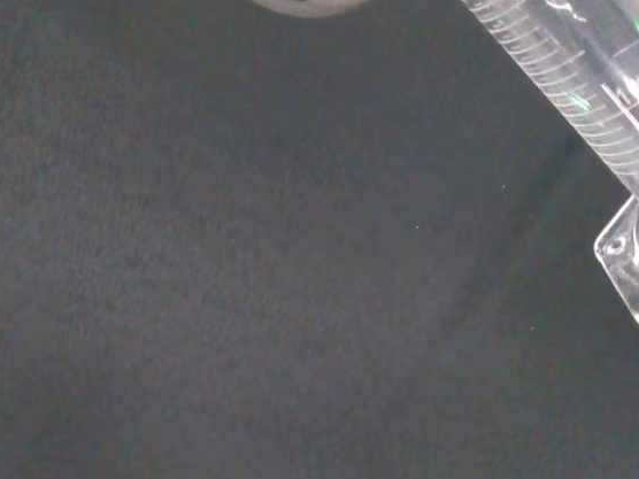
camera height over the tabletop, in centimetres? 29.9
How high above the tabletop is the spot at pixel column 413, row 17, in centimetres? 0.0
